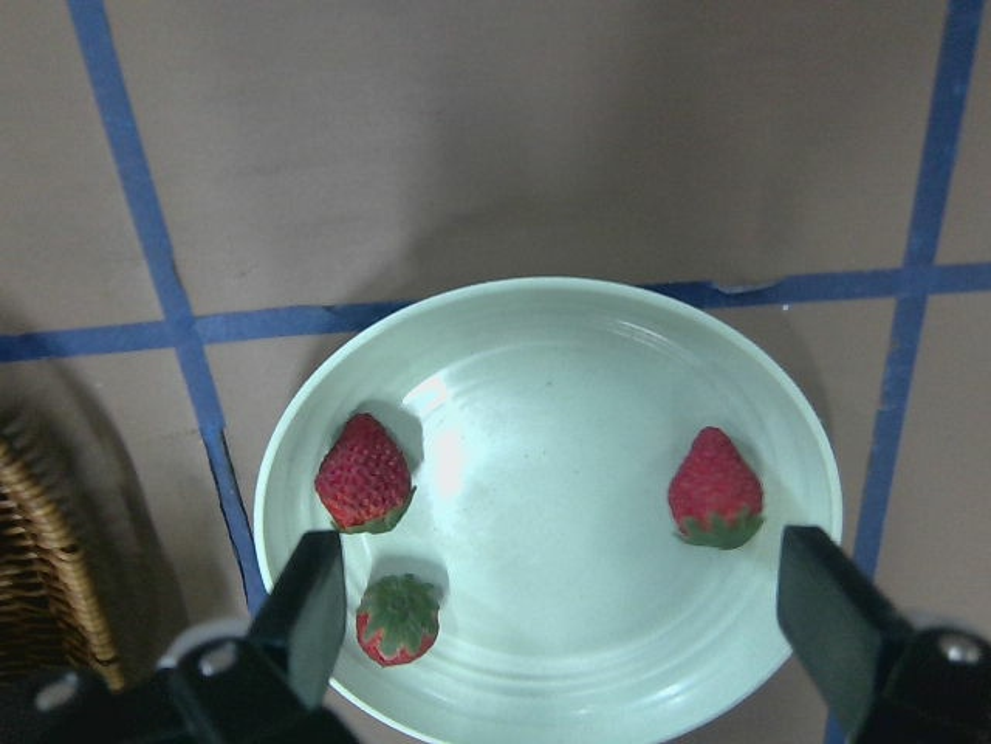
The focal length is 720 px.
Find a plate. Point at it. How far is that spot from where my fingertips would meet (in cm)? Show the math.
Where the fingertips would meet: at (560, 545), depth ≈ 15.9 cm
Plate: at (545, 403), depth ≈ 24.0 cm
Ahead = object depth - fingertip depth = 24.0 - 15.9 = 8.1 cm
Right of the fingertips ≈ 0.1 cm
Down from the fingertips ≈ -2.7 cm
Distance = sqrt(ahead^2 + right^2 + down^2) = sqrt(8.1^2 + 0.1^2 + (-2.7)^2) = 8.5 cm
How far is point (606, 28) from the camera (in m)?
0.199
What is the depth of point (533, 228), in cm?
22.2
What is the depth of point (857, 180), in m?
0.215
